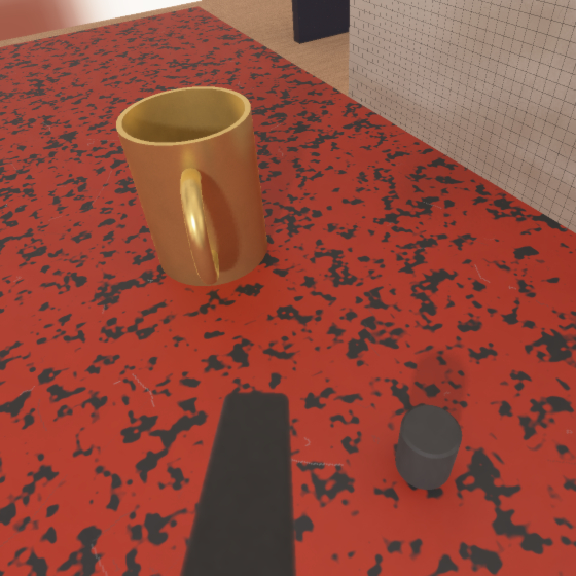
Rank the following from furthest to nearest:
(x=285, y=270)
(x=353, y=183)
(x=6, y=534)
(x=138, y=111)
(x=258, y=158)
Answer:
1. (x=258, y=158)
2. (x=353, y=183)
3. (x=285, y=270)
4. (x=138, y=111)
5. (x=6, y=534)

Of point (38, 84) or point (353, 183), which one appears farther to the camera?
point (38, 84)

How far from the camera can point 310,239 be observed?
33.2 centimetres

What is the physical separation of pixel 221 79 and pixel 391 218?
317 mm

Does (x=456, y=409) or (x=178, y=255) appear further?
(x=178, y=255)

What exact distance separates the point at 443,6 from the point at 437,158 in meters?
0.464

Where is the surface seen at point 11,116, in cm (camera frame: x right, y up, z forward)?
(-29.1, 18.0, 51.8)

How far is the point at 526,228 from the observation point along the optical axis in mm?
324

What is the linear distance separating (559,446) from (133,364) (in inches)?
8.22

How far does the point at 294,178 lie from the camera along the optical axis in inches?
15.34

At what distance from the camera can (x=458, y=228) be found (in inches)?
12.96

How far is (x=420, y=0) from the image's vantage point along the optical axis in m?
0.761

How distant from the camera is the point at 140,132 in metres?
0.287

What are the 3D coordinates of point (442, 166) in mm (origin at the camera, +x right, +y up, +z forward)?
(122, 96, 388)

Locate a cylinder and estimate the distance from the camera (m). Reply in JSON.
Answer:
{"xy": [427, 446], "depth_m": 0.187}

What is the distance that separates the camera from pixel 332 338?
26.7 centimetres

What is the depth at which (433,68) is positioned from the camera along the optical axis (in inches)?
31.06

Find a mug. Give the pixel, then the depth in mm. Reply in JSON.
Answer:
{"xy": [193, 163], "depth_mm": 248}

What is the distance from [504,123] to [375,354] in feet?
1.918
